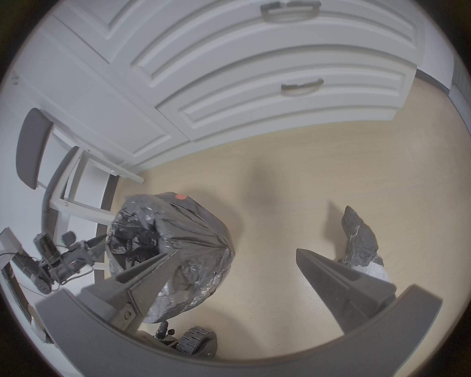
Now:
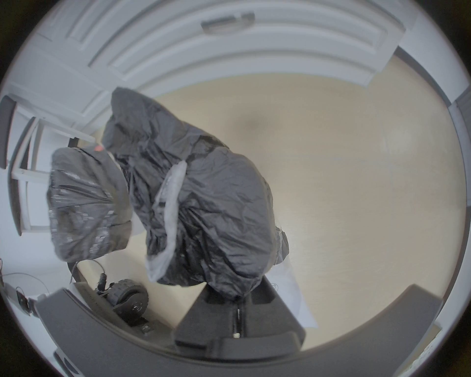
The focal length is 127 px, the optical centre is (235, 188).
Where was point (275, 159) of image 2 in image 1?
[347, 200]
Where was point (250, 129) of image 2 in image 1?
[323, 177]
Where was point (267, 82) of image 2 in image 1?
[324, 133]
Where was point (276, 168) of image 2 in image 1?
hidden
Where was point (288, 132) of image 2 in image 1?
[352, 176]
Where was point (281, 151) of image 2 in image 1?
[350, 192]
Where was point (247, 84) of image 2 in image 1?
[308, 136]
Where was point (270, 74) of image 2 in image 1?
[323, 125]
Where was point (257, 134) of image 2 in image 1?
[330, 181]
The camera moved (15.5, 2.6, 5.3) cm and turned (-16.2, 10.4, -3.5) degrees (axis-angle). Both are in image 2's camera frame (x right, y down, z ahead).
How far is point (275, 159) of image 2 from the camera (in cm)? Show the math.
In image 1: (347, 200)
Lens distortion: too large to triangulate
Depth ≈ 25.9 cm
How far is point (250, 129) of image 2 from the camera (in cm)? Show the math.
In image 1: (323, 177)
Lens distortion: too large to triangulate
Depth ≈ 27.6 cm
